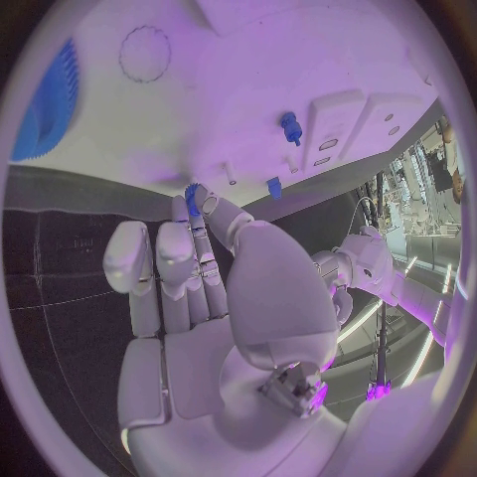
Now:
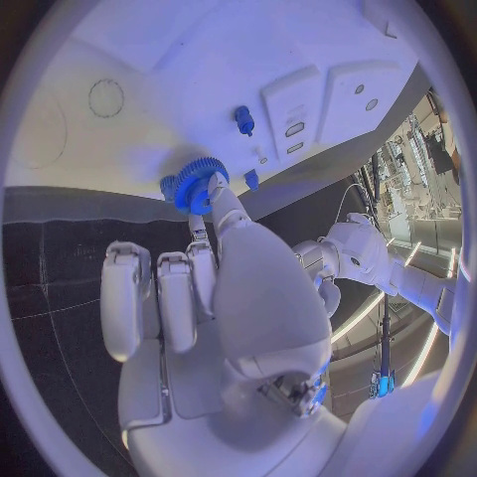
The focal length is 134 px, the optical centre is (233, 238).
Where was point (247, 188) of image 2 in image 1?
[267, 194]
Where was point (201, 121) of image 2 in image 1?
[249, 118]
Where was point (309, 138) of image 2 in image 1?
[336, 154]
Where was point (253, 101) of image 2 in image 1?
[301, 111]
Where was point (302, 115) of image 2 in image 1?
[338, 133]
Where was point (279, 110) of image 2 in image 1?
[323, 125]
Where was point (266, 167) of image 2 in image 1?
[289, 176]
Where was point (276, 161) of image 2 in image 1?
[301, 171]
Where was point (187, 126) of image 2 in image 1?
[233, 120]
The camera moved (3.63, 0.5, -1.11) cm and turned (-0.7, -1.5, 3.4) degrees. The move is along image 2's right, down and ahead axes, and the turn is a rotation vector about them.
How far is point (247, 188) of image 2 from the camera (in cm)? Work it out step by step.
Match in image 1: (267, 194)
Lens distortion: too large to triangulate
Estimated depth ~ 26.5 cm
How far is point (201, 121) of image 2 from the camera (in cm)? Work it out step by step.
Match in image 1: (249, 118)
Lens distortion: too large to triangulate
Estimated depth ~ 9.3 cm
